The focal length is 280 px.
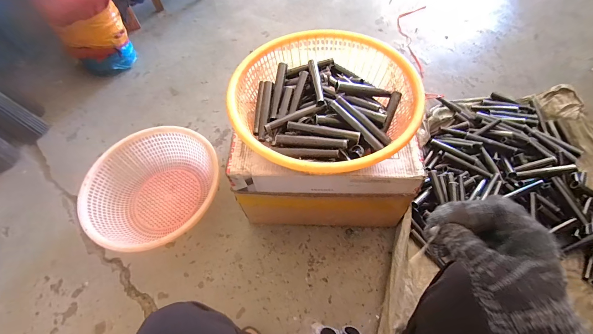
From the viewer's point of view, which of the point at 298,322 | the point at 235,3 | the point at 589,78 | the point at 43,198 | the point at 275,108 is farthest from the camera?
the point at 235,3

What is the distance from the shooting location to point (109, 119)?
1.11 metres

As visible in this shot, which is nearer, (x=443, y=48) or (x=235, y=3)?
(x=443, y=48)

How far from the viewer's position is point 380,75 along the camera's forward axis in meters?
0.69

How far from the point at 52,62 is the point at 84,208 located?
0.86 metres

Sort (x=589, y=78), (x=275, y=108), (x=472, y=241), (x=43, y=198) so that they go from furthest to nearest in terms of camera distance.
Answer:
(x=589, y=78)
(x=43, y=198)
(x=275, y=108)
(x=472, y=241)

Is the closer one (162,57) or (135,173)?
(135,173)

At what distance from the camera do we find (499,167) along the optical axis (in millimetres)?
877

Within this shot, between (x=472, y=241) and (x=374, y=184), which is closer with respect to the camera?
(x=472, y=241)

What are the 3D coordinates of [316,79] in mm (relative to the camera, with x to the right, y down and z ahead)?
(47, -199, 643)

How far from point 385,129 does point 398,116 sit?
0.06 meters

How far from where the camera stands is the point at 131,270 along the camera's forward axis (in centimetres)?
82.7

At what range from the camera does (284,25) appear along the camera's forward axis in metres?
1.43

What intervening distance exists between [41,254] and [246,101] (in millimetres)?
815

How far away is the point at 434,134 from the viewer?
98.0 cm

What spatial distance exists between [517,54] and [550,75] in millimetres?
149

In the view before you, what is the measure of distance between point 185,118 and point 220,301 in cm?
69.9

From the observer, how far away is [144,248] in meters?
0.74

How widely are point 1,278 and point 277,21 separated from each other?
4.854 ft

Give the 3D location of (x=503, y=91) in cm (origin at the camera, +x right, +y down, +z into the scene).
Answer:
(82.5, -29.9, 111.9)

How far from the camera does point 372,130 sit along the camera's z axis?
591 mm

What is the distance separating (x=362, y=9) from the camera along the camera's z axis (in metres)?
1.45

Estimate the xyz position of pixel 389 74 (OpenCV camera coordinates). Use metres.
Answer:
(0.223, -0.221, 0.673)
